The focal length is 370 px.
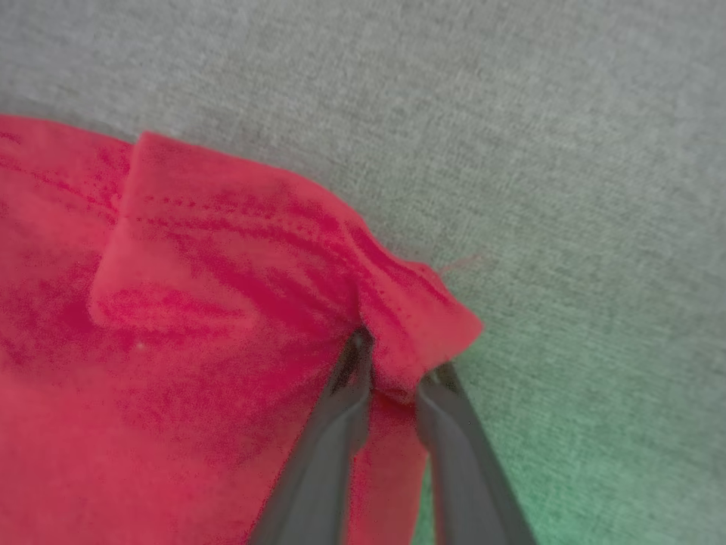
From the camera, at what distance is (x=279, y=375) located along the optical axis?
9.0 centimetres

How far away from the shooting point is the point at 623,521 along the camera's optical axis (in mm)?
88

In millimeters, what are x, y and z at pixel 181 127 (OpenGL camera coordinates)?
(-45, 36, -95)

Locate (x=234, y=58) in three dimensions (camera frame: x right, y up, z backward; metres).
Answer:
(-0.031, 0.052, -0.092)

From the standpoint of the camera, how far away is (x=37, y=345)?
95 mm

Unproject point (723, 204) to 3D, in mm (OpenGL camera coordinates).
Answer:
(87, 16, -84)

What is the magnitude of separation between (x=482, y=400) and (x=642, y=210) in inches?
2.34

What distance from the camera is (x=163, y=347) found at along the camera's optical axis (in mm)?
92

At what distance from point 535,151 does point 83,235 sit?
11.3 centimetres

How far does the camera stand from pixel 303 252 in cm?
8.8

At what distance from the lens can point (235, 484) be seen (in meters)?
0.091

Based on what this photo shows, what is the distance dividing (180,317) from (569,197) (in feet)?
0.317

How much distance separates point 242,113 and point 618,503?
13.4cm

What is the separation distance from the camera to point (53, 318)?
0.096 m

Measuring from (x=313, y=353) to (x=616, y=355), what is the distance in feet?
0.238

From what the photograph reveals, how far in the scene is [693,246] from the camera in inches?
3.32

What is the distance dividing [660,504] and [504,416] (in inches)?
1.82

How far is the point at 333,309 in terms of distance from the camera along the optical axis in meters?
0.088
